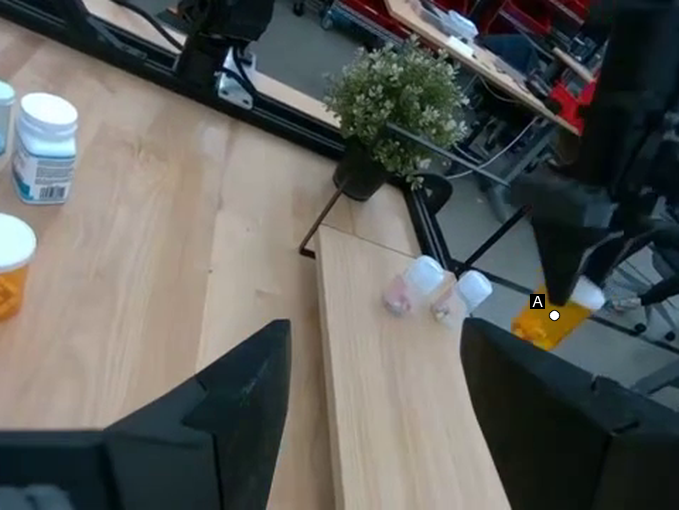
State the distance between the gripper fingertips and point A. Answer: Approx. 30.1cm.
